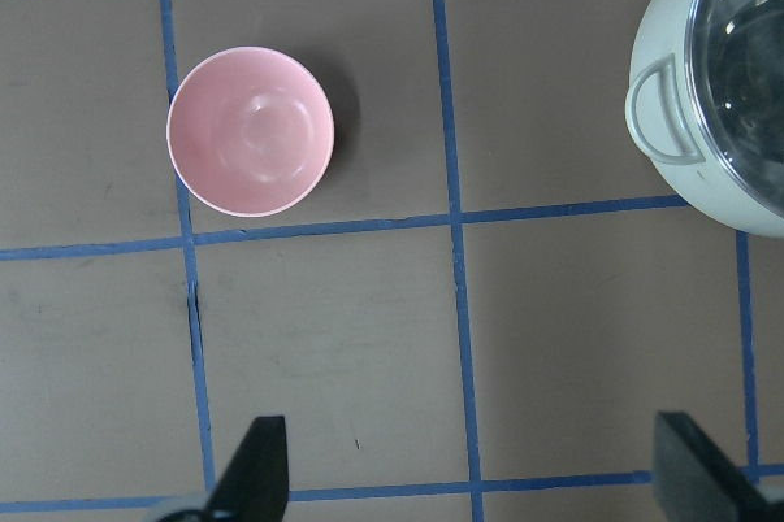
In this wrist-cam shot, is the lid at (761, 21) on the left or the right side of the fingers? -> right
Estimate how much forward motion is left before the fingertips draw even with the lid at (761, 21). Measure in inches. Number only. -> 12.6
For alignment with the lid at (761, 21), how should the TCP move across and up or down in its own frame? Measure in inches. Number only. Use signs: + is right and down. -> (9.9, -6.8)
